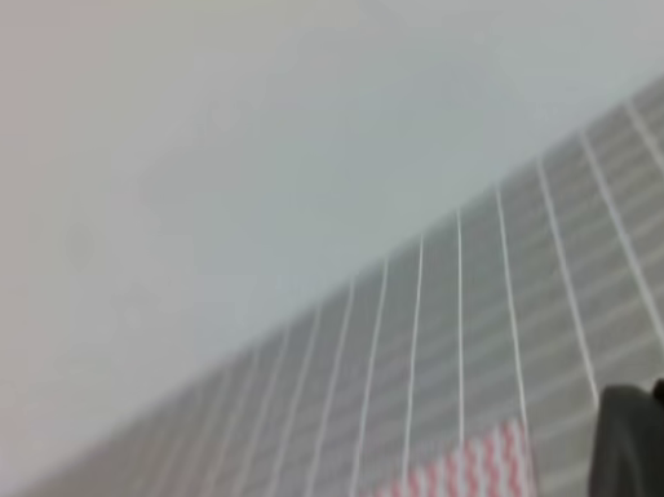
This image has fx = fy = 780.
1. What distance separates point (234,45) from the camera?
72.1 cm
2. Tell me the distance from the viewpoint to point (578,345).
49.8 cm
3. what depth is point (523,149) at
75.0 cm
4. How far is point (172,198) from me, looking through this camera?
81.5 cm
